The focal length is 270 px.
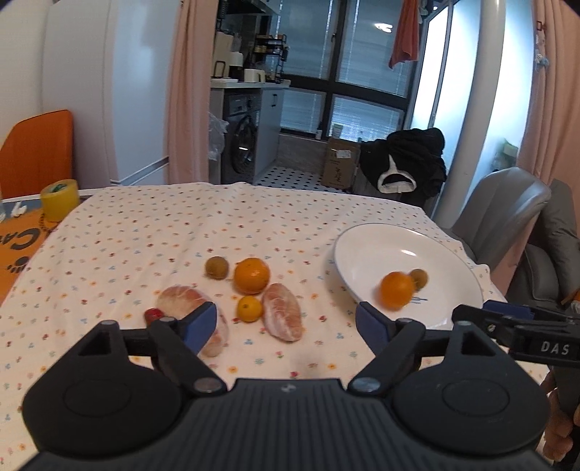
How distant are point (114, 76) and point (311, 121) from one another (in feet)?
7.563

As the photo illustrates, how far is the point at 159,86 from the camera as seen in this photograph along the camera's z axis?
870mm

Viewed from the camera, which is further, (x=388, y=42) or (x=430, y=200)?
(x=388, y=42)

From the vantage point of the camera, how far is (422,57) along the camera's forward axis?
1807mm

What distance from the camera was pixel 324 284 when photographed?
0.317m

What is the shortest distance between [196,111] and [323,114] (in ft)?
6.027

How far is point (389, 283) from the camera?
0.929 ft

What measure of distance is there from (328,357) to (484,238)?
1106 millimetres

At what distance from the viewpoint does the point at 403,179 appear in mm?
1139

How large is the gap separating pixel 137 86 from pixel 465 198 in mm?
1523

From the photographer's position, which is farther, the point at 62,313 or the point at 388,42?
the point at 388,42

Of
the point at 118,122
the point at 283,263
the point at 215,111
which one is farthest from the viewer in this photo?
the point at 215,111

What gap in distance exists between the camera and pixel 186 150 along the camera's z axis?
1.141 metres

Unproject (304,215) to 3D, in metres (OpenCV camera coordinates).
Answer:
(0.028, -0.048, 0.467)

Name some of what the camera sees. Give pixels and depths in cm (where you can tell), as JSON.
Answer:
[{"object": "bench", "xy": [145, 239], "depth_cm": 34.3}, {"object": "small orange", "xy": [249, 309], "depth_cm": 25.2}, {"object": "small red fruit", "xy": [154, 313]}, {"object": "yellow tape roll", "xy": [60, 199], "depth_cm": 34.1}, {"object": "small brown-green fruit", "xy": [216, 267], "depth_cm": 29.6}]

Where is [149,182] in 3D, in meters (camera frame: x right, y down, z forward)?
(-0.589, -0.256, 1.023)

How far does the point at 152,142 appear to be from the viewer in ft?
3.158

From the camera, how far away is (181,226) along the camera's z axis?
383 mm
